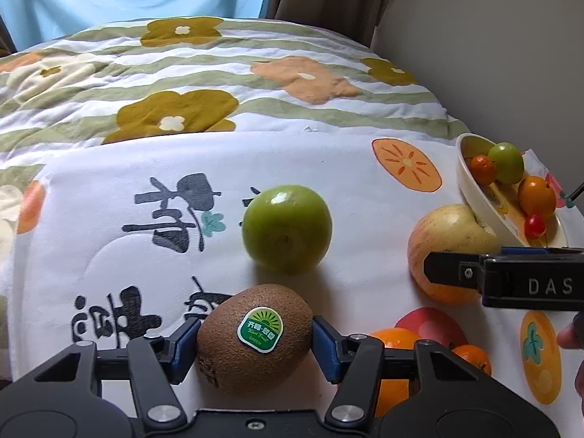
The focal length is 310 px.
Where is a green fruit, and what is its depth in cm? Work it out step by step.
Pixel: (286, 228)
Edge pixels: (284, 185), (290, 275)
Size in the image = √((290 - 284)² + (275 - 185)²) = 90 px
Physical size ≈ 5.0 cm
Distance = focal length · physical size / size in the image = 310 · 5.0 / 90 = 17.2 cm
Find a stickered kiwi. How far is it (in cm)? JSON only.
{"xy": [254, 339], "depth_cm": 12.2}
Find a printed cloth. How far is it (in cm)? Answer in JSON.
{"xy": [103, 181], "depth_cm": 20.8}
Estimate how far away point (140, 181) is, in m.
0.213
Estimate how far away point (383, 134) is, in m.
0.622
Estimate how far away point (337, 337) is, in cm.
10.9
